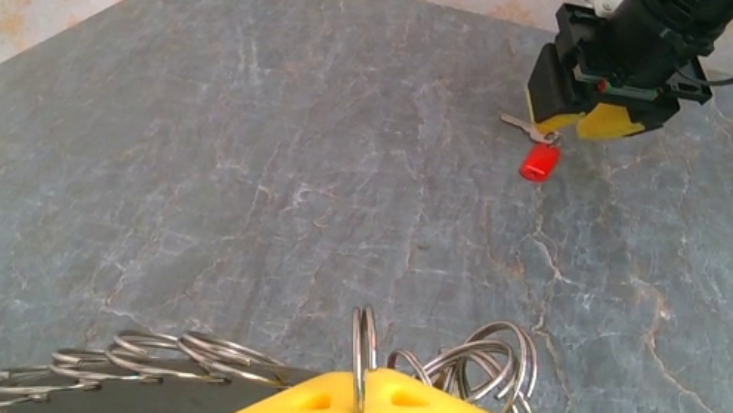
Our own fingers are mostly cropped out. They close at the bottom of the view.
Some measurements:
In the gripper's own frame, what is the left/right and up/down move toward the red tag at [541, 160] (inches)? Shift 5.7 inches right and 4.4 inches down.
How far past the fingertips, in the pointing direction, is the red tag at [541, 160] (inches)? Around 14.1 inches forward.
